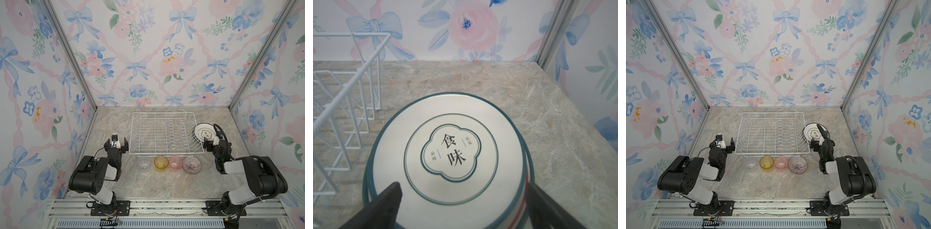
- the rack at (x=328, y=108) along-axis offset from fingertips: 23 millimeters
- Gripper-view vertical move to the rack at (x=328, y=108): up
- the rack at (x=328, y=108) left-right relation to gripper: left
